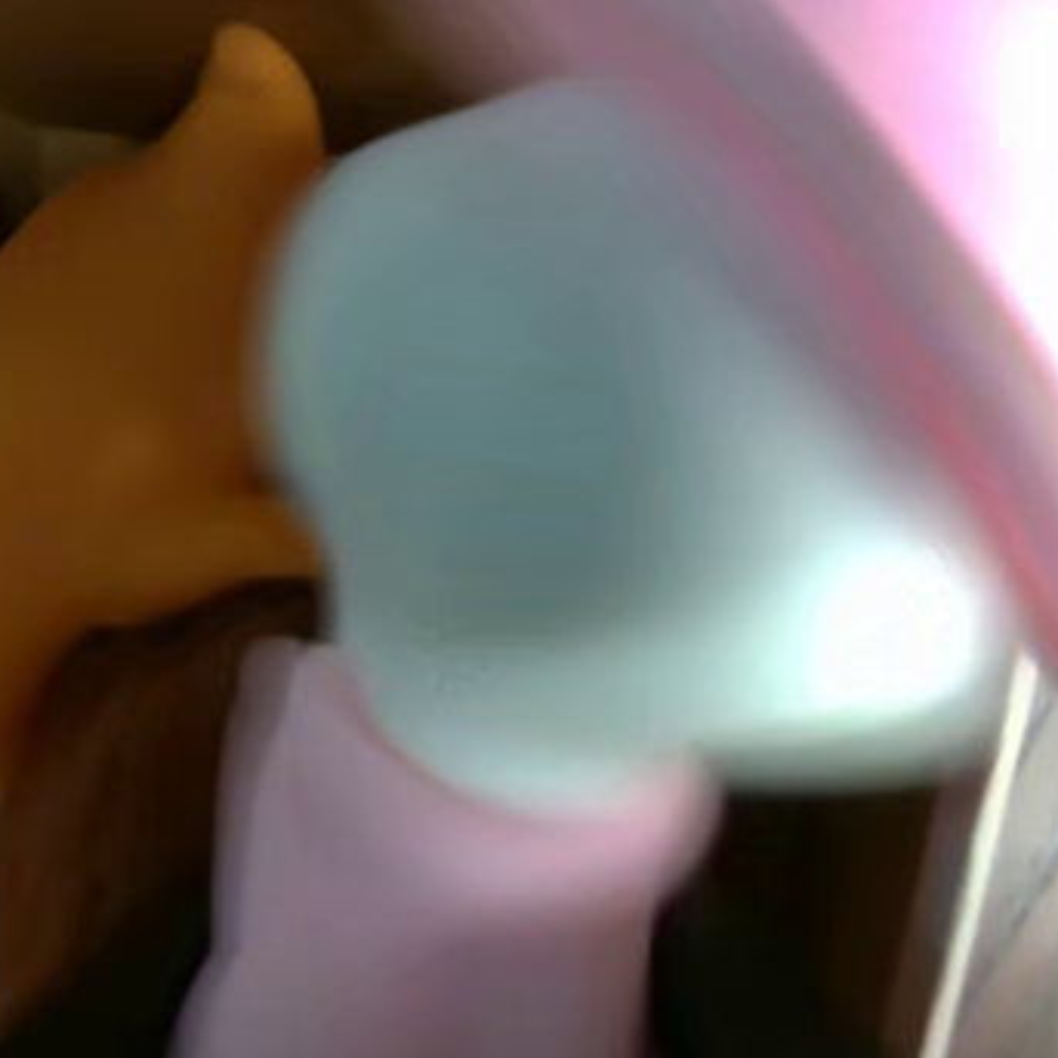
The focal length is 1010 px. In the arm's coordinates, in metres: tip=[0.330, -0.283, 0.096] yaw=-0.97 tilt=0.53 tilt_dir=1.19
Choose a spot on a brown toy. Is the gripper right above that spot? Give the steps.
Brown toy: at (32, 504)
Where the gripper would land: (403, 861)
Offset right in the picture: about -0.071 m
Offset up in the picture: about 0.032 m
Picture right, in the arm's axes = (cos(yaw), sin(yaw)) = (cos(-0.97), sin(-0.97)) = (0.565, -0.825)
Picture up, in the arm's axes = (-sin(yaw), cos(yaw)) = (0.825, 0.565)
Move = offset right * picture right + offset up * picture up = -0.071 * (0.565, -0.825) + 0.032 * (0.825, 0.565) = (-0.014, 0.077) m
New position = tip + move = (0.330, -0.283) + (-0.014, 0.077) = (0.316, -0.206) m
Length of the move = sqrt((-0.014)^2 + 0.077^2) = 0.078 m
Lined up (within 0.02 m)? 0.078 >= 0.02, so no
